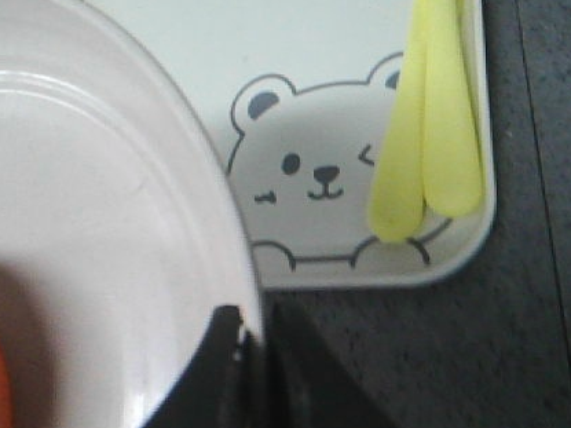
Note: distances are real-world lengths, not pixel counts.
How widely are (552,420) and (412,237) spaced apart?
79 mm

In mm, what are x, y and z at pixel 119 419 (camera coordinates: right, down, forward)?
(-36, 44, 147)

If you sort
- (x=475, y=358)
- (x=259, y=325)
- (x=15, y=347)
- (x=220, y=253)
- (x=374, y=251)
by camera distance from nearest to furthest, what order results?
(x=259, y=325) → (x=220, y=253) → (x=15, y=347) → (x=475, y=358) → (x=374, y=251)

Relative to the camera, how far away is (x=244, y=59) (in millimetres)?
347

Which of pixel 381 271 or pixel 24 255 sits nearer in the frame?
pixel 24 255

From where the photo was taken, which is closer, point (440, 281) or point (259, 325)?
point (259, 325)

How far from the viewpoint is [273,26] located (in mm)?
348

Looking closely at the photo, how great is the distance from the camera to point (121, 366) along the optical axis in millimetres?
148

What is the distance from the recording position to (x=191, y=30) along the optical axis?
36.9cm

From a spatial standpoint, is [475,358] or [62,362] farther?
[475,358]

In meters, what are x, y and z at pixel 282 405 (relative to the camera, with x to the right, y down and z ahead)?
(0.000, 0.025, 0.092)

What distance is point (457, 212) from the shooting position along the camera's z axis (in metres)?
0.265

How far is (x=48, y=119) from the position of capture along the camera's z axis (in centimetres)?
16.3

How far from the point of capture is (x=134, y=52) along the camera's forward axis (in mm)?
136

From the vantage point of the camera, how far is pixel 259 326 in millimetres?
104

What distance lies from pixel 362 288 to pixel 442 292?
0.031m

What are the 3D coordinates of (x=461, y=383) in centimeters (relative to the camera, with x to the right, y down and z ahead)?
(6.3, 6.0, 25.1)

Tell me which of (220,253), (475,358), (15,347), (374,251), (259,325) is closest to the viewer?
(259,325)

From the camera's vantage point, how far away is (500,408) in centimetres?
24.3

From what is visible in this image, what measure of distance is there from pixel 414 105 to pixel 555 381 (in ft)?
0.393

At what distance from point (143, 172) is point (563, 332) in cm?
16.7

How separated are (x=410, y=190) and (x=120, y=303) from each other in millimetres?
156

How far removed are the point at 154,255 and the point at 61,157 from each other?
0.036 m
